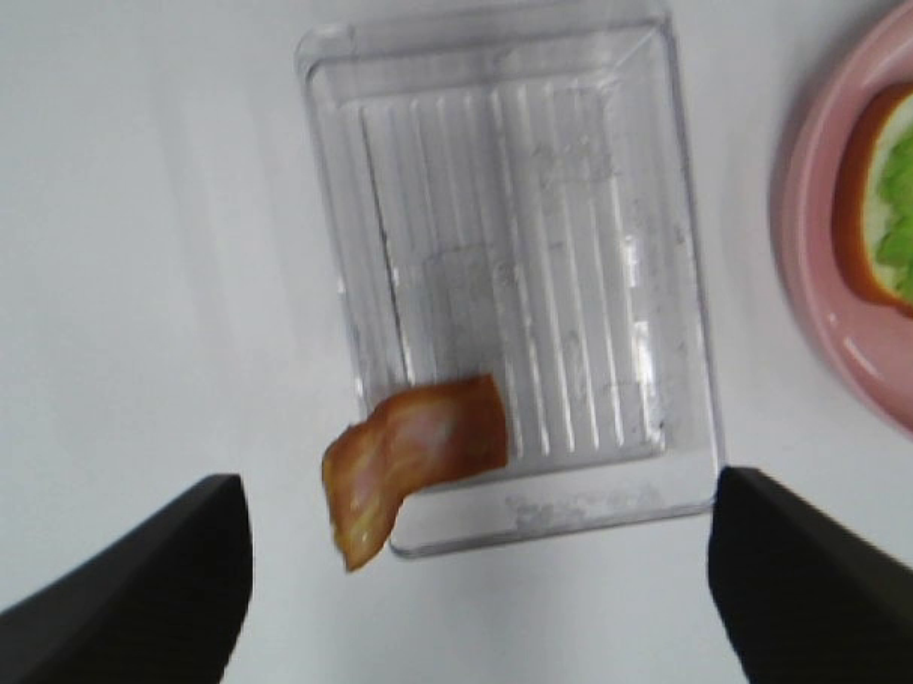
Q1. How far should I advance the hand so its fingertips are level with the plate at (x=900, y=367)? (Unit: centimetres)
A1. 20.1cm

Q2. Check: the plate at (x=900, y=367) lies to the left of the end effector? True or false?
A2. False

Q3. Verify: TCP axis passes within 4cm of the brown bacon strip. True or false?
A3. False

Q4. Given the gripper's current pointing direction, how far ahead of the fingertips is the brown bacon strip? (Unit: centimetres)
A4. 17.7cm

